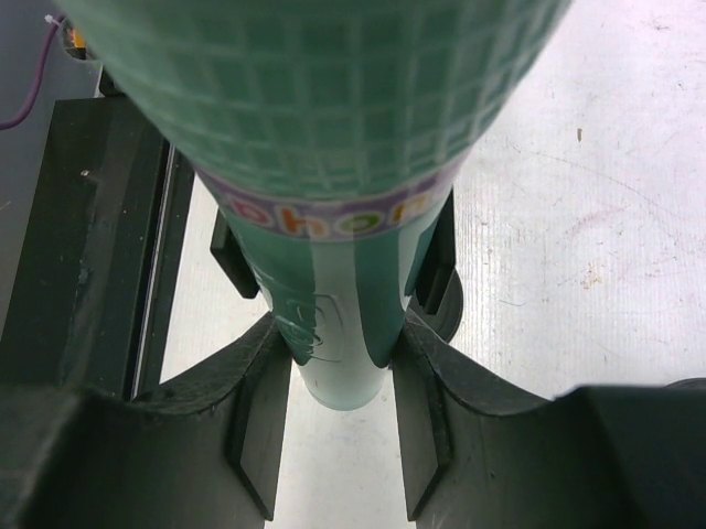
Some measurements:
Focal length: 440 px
In terms of distance to the camera, which is greater: the spot at 551,160 or the spot at 365,212?
The spot at 551,160
Calculate the distance from the spot at 467,503 to the spot at 644,209.
About 14.2 inches
how far the spot at 429,34 from the spot at 551,160
About 14.4 inches
